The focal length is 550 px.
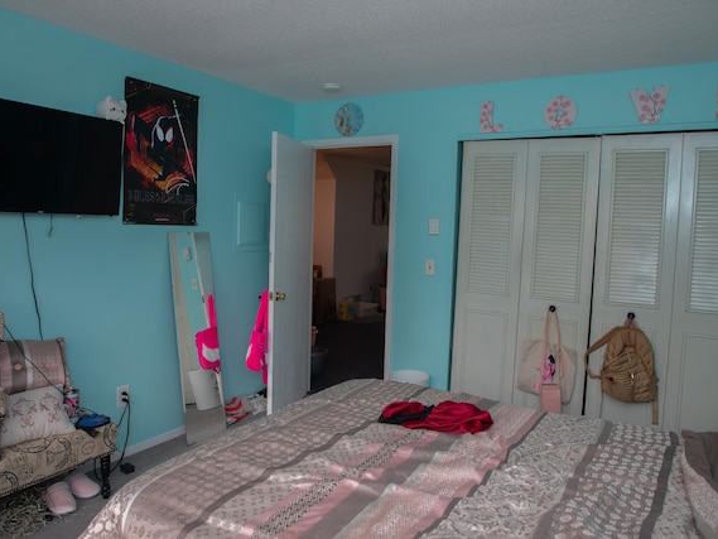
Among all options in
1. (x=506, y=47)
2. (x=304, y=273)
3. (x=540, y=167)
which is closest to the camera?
(x=506, y=47)

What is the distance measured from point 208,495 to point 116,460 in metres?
1.91

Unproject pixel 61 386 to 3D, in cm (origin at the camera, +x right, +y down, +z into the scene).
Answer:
(-145, 57, 266)

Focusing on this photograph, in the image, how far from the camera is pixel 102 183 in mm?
2916

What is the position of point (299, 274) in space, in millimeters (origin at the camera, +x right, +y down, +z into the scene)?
(-436, 37, 4019)

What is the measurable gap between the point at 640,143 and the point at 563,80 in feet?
1.98

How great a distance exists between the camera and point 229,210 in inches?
151

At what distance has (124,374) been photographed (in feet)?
10.5

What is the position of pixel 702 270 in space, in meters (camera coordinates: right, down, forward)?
(1.94, 0.01, 3.09)

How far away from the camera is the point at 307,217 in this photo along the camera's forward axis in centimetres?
413

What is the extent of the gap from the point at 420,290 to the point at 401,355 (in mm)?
500

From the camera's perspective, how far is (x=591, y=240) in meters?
3.36

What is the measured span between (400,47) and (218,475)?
2299 mm

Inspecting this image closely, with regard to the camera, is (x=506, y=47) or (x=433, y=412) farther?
(x=506, y=47)

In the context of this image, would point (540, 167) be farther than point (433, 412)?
Yes

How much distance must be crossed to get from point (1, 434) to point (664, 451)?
2.64 m

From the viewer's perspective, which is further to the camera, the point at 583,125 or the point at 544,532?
the point at 583,125

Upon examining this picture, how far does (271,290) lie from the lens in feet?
11.9

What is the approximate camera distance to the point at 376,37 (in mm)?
2772

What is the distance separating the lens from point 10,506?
99.4 inches

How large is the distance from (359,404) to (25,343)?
5.28 ft

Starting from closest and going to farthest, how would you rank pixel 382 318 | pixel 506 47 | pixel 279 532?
pixel 279 532 < pixel 506 47 < pixel 382 318

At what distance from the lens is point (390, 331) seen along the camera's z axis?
401 cm
